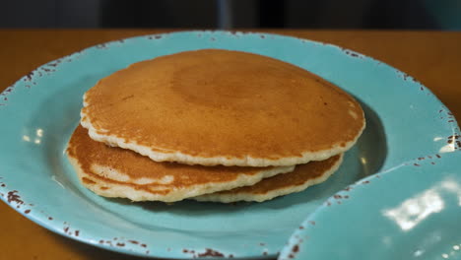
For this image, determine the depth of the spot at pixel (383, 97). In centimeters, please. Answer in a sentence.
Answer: From the lens, the spot at pixel (383, 97) is about 50.7 cm away.
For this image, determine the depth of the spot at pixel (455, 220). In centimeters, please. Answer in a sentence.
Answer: From the lens, the spot at pixel (455, 220) is about 32.7 cm away.
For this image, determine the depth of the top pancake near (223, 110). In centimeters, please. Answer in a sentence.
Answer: From the lens, the top pancake near (223, 110) is about 42.4 cm away.
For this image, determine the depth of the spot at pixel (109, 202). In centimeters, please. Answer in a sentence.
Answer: From the lens, the spot at pixel (109, 202) is about 41.5 cm away.
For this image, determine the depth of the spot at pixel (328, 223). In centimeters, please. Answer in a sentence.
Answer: From the lens, the spot at pixel (328, 223) is about 31.4 cm away.
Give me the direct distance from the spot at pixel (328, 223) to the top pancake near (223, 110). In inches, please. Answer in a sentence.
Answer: A string stretched from the spot at pixel (328, 223) to the top pancake near (223, 110) would measure 5.0 in.
